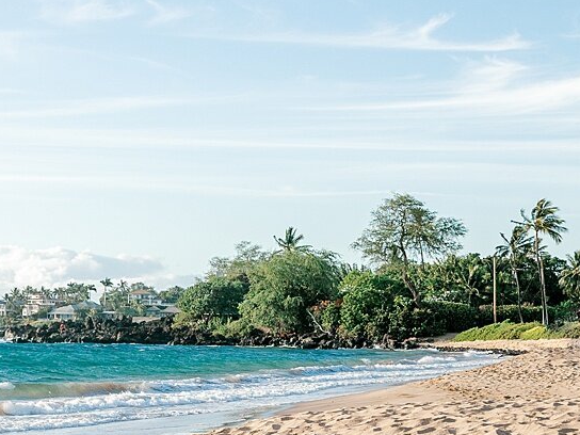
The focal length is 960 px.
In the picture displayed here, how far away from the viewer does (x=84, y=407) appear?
23050 mm

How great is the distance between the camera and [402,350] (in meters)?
68.1

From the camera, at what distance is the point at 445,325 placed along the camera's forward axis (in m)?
77.7

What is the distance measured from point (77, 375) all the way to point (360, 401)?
2326 centimetres

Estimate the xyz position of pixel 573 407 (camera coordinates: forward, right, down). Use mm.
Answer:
(13082, 3771, 2573)

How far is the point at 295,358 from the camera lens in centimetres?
5549

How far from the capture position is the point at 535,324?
215ft

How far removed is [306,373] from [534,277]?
45947 millimetres

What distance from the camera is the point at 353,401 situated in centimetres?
2073

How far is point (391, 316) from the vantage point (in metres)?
76.0

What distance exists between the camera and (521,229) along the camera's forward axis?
75694mm

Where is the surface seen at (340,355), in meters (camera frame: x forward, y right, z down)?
(61.47, 3.16, 8.92)

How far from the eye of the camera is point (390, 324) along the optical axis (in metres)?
76.0

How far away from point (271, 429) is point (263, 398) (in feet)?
33.1

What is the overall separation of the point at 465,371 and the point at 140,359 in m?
27.3

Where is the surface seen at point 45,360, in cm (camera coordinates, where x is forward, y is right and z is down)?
(5328, -1396, 821)

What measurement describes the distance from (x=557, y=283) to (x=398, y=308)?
44.2ft
